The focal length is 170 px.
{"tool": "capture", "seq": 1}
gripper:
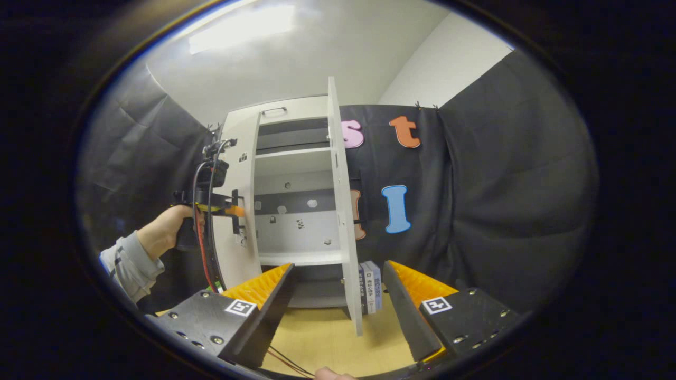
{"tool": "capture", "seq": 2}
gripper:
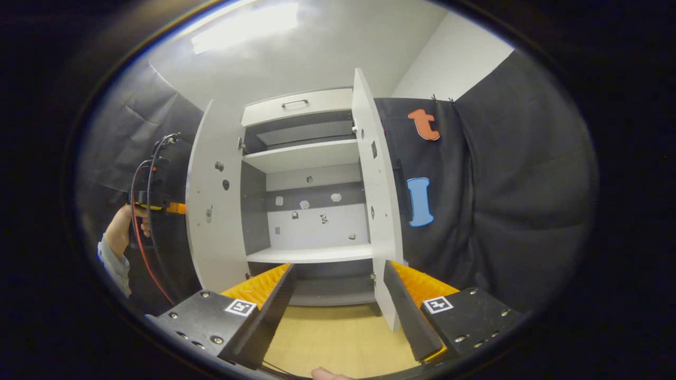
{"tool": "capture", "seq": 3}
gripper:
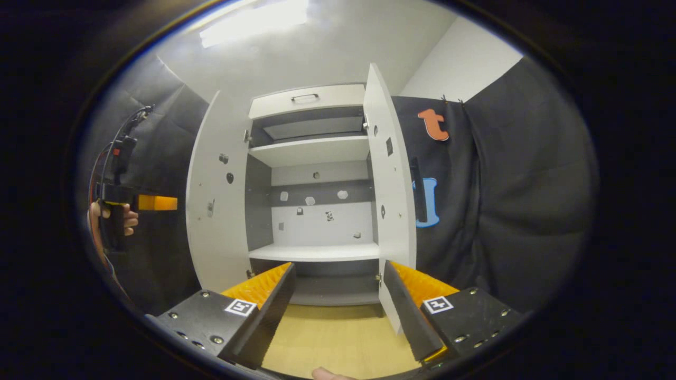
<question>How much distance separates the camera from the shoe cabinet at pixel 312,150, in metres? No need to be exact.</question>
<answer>0.65 m</answer>
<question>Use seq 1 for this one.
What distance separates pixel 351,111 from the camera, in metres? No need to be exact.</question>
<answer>1.01 m</answer>
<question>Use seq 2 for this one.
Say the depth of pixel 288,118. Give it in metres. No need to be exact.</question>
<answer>0.58 m</answer>
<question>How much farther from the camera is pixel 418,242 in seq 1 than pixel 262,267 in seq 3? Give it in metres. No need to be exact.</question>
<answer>0.31 m</answer>
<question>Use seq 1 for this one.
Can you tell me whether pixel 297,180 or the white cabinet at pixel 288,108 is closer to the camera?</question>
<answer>the white cabinet at pixel 288,108</answer>
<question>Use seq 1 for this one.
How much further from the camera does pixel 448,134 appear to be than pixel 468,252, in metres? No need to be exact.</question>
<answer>0.16 m</answer>
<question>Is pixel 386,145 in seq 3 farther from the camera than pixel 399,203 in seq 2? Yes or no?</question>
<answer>no</answer>
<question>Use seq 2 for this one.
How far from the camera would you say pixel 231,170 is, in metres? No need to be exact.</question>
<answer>0.54 m</answer>
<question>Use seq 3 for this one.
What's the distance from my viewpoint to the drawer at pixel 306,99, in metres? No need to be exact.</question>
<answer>0.55 m</answer>
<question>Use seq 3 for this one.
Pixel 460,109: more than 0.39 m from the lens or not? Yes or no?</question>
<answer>yes</answer>
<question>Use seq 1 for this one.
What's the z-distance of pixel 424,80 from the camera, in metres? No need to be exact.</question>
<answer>1.02 m</answer>
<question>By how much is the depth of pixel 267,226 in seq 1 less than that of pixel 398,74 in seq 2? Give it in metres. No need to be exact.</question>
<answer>0.59 m</answer>
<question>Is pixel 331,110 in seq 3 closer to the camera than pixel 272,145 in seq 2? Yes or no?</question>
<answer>yes</answer>
